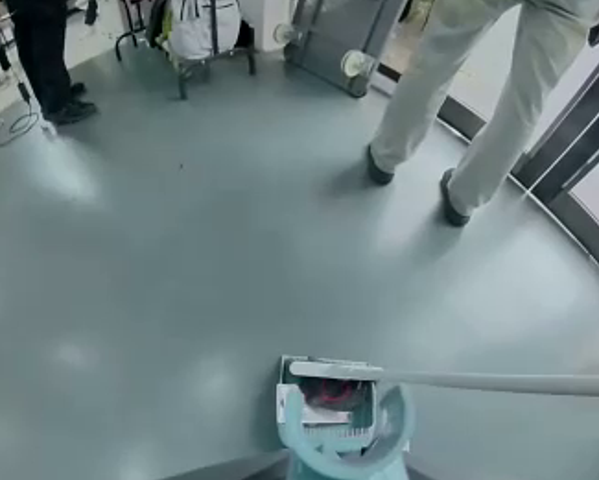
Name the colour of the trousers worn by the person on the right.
Light beige

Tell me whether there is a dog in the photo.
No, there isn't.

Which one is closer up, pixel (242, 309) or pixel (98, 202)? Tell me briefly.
Pixel (242, 309).

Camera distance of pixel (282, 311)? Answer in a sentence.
The camera is 79.9 cm from pixel (282, 311).

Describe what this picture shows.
A light blue gripper and a white-framed container with dark and red contents are in the foreground above a smooth floor, with the legs of two standing people and a bag farther back.

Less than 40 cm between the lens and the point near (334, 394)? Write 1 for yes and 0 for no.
0

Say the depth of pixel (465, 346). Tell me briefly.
Estimated at 75.5 cm.

